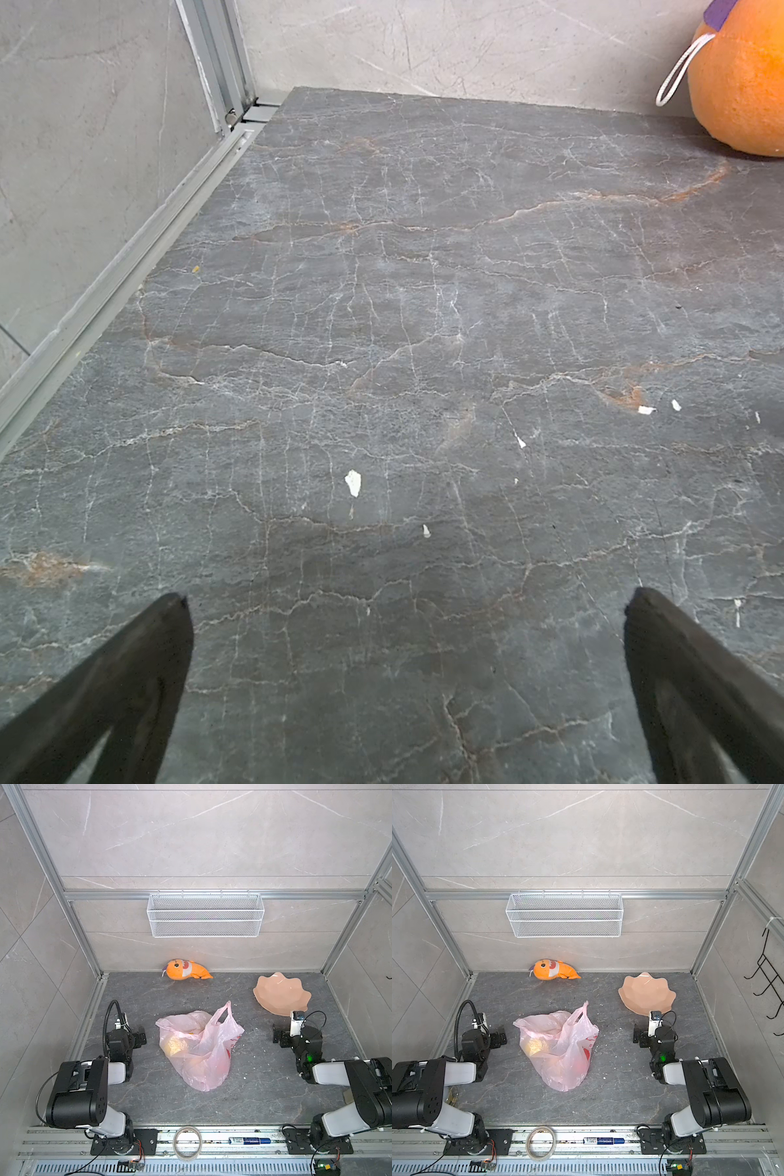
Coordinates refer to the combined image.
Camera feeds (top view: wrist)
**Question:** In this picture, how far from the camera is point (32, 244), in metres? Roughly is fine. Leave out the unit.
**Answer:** 0.28

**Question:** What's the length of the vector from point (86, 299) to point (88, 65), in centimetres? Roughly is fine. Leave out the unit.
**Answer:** 15

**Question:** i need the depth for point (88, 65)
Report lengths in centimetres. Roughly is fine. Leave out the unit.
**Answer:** 29

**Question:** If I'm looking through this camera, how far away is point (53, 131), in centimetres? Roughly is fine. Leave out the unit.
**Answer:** 28

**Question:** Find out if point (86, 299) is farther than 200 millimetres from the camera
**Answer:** yep

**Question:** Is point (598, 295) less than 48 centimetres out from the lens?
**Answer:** yep

